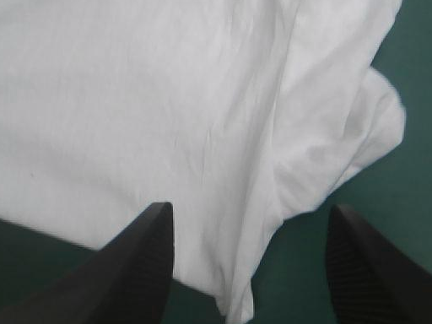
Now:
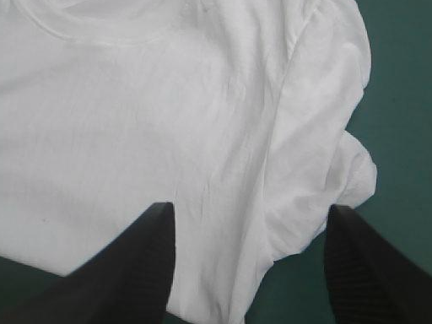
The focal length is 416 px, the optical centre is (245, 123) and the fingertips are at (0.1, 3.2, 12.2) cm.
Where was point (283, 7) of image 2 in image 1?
out of view
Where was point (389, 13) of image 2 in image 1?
out of view
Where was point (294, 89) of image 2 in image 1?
[310, 17]
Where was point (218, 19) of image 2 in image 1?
out of view
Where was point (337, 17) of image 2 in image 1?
out of view
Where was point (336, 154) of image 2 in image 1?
[358, 96]
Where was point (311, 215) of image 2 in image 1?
[327, 168]
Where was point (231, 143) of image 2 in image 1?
[236, 84]
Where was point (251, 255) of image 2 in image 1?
[257, 213]
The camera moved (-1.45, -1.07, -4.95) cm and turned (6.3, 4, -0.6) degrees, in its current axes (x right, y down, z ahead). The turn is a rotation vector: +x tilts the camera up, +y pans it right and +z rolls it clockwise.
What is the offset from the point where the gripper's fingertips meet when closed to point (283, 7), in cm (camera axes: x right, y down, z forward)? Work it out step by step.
Same point in image 1: out of view, so can't triangulate
Depth by eye ~ 32.6 cm
Right of the camera = (x - centre x) * depth / focal length = (283 - 245) * 32.6 / 416 = 3.0 cm
Down from the camera = (y - centre y) * depth / focal length = (7 - 123) * 32.6 / 416 = -9.1 cm
Offset = (right, down, depth) - fingertips = (3.0, -9.1, 32.6) - (0.1, 3.2, 12.2) = (2.9, -12.3, 20.4) cm
Between the fingers? no
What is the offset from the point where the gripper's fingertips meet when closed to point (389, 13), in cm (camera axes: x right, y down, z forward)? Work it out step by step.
Same point in image 1: out of view, so can't triangulate
Depth by eye ~ 33.5 cm
Right of the camera = (x - centre x) * depth / focal length = (389 - 245) * 33.5 / 416 = 11.6 cm
Down from the camera = (y - centre y) * depth / focal length = (13 - 123) * 33.5 / 416 = -8.9 cm
Offset = (right, down, depth) - fingertips = (11.6, -8.9, 33.5) - (0.1, 3.2, 12.2) = (11.5, -12.1, 21.3) cm
Between the fingers? no
